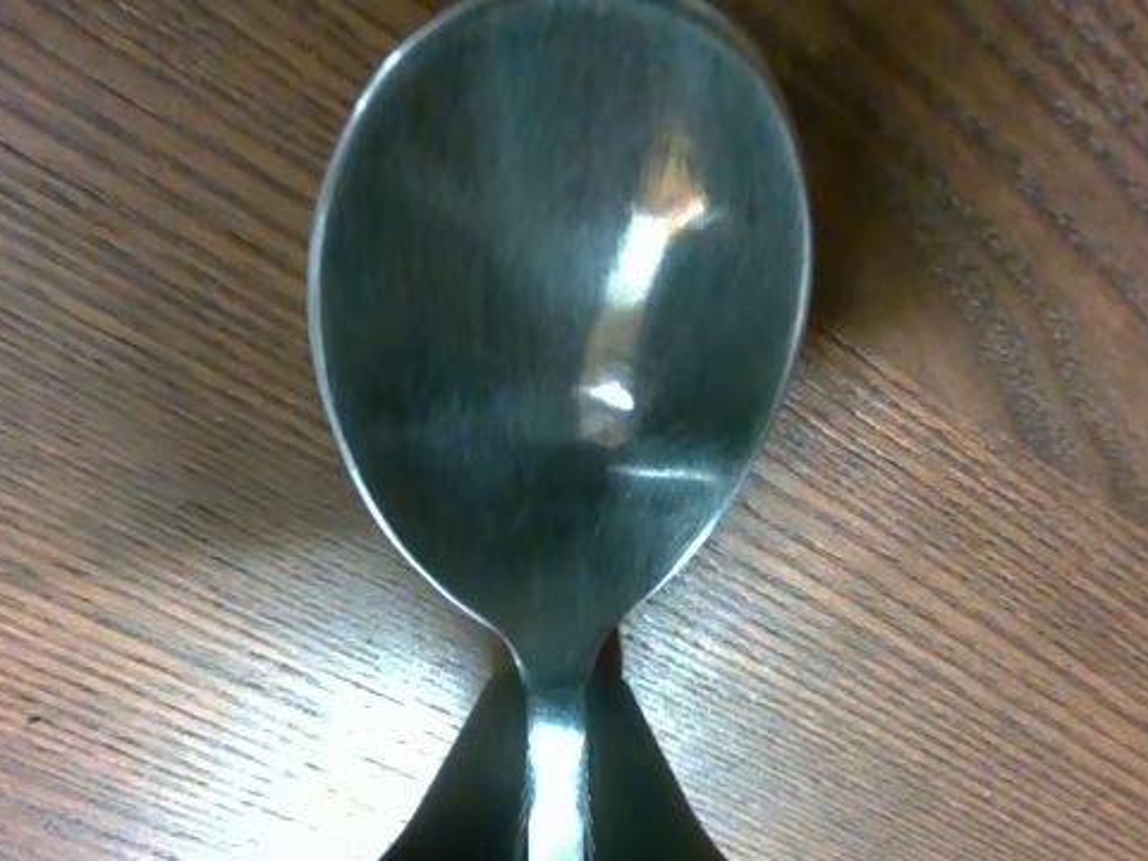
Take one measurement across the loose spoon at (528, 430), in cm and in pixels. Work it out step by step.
Physical span ≈ 4.4 cm
Endpoints: (336, 430), (764, 430)
Apparent span = 764 - 336 = 428 px
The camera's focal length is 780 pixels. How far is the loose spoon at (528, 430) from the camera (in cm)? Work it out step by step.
Depth = focal length * physical span / apparent span = 780 * 4.4 / 428 = 8.0 cm
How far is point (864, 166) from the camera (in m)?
0.075
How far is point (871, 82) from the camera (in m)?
0.072
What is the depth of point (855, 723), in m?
0.102
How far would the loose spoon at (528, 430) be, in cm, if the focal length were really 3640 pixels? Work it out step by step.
Depth = focal length * physical span / apparent span = 3640 * 4.4 / 428 = 37.4 cm
